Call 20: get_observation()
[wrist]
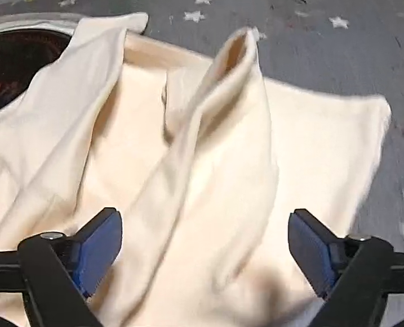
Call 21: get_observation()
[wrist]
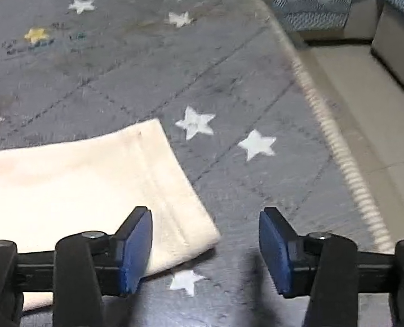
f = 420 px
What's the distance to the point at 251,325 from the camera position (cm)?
15.8
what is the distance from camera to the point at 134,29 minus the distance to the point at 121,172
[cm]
11.1
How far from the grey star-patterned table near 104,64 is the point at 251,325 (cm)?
19.5
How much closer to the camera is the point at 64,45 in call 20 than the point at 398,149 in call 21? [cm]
81.4
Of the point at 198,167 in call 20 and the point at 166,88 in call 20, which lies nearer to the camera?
point at 198,167 in call 20
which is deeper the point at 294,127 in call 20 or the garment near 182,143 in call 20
point at 294,127 in call 20
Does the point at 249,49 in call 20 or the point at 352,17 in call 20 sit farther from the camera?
point at 352,17 in call 20
